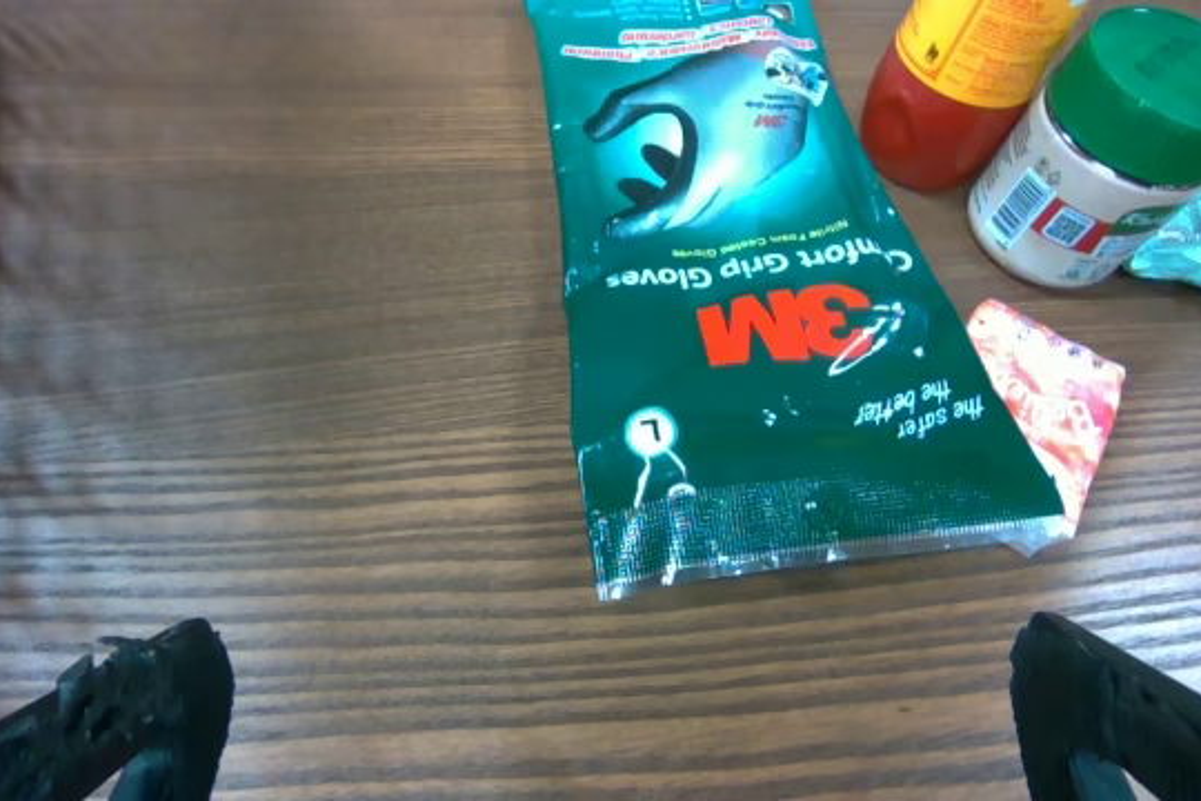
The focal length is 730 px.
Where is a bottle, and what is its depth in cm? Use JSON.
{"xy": [1157, 101], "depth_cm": 23.1}
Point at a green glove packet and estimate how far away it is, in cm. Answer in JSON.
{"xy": [797, 437], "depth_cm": 22.0}
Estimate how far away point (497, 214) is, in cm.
28.5
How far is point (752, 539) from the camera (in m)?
0.209
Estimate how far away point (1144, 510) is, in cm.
25.4
